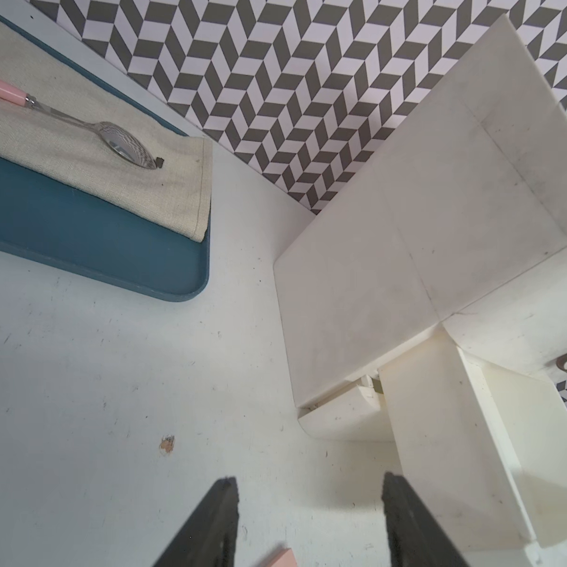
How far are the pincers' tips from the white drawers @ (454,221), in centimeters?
19.3
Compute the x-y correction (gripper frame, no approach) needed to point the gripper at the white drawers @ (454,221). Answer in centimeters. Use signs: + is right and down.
[10.7, -3.8]
